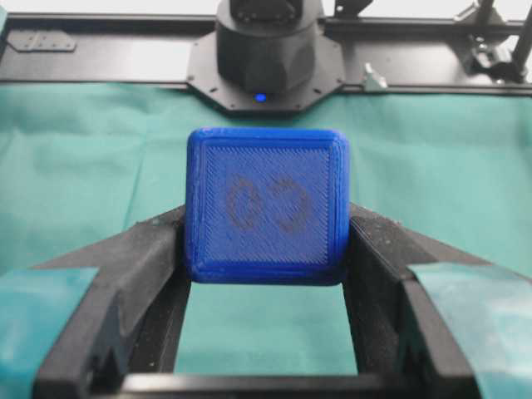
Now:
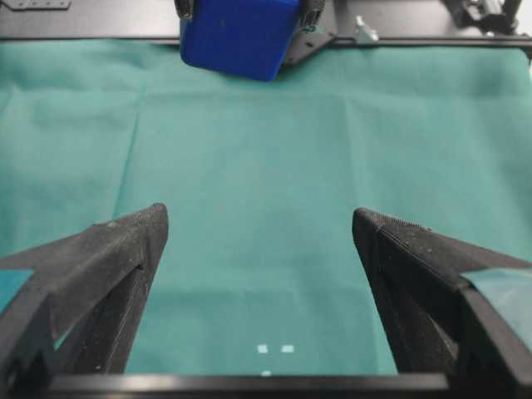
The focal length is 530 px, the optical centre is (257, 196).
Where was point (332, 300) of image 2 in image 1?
[341, 362]
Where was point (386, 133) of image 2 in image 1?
[396, 183]
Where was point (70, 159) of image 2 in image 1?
[70, 206]
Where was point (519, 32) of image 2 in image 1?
[528, 80]
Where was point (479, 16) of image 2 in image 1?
[488, 63]
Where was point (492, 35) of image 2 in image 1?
[502, 83]
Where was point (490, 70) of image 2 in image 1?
[501, 119]
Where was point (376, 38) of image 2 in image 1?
[384, 85]
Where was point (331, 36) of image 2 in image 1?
[339, 82]
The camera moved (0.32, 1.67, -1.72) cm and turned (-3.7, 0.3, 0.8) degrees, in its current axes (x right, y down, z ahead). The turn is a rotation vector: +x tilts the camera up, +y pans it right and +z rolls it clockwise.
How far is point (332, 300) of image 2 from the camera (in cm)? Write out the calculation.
Same point in image 1: (341, 362)
Lens distortion: small
With the camera's turn undone = (341, 362) rotated by (3.7, -0.3, -0.8) degrees = (339, 324)
Shift in y = 324 - 300 = 24 px
Pixels from centre = 324 - 196 = 128 px
Depth = (focal length * move down - pixels from centre * move ahead) / shift = (530 * 1.67 - 128 * (-1.72)) / 24 = (885.1 - (-220.16)) / 24 = 1105.26 / 24 = 46.1 cm
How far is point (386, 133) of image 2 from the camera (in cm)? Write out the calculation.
Same point in image 1: (396, 183)
Lens distortion: small
With the camera's turn undone = (396, 183) rotated by (3.7, -0.3, -0.8) degrees = (393, 147)
Shift in y = 147 - 133 = 14 px
Pixels from centre = 147 - 196 = -49 px
Depth = (focal length * move down - pixels from centre * move ahead) / shift = (530 * 1.67 - (-49) * (-1.72)) / 14 = (885.1 - 84.28) / 14 = 800.82 / 14 = 57.2 cm
